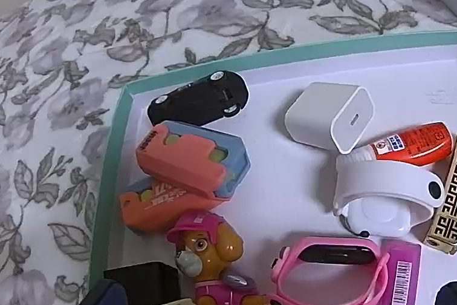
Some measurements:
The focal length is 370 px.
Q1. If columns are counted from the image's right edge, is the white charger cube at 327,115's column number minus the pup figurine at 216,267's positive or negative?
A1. Negative

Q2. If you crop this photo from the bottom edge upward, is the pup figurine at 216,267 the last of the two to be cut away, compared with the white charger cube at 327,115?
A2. No

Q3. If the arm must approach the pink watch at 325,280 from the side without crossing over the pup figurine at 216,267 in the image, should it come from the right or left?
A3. Right

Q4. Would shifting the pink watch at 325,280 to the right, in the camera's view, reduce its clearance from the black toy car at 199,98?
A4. No

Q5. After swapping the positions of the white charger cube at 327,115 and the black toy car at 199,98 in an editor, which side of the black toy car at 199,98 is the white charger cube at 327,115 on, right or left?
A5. Left

